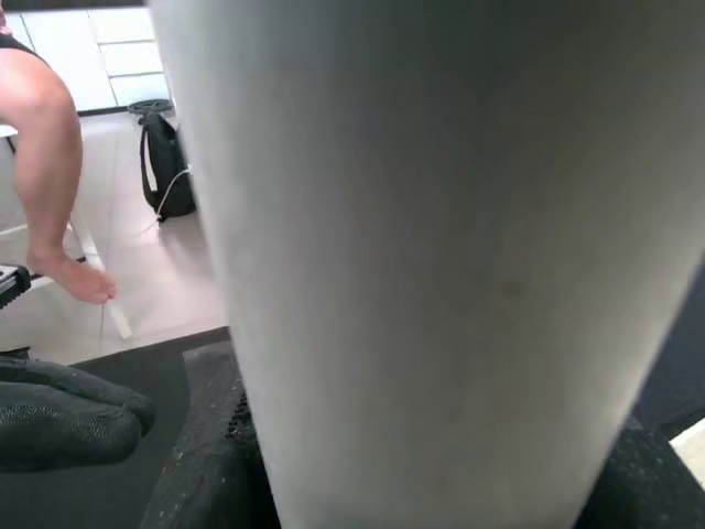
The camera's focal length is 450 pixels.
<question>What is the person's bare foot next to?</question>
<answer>The bare foot is next to a slanted white leg of a piece of furniture.</answer>
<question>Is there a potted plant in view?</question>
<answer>No, there is no potted plant in view.</answer>
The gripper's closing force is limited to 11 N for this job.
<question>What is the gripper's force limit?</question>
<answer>11 N</answer>
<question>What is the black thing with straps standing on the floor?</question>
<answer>It is a backpack.</answer>
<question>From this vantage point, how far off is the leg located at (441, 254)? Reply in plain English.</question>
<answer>Estimated at 0.044m.</answer>
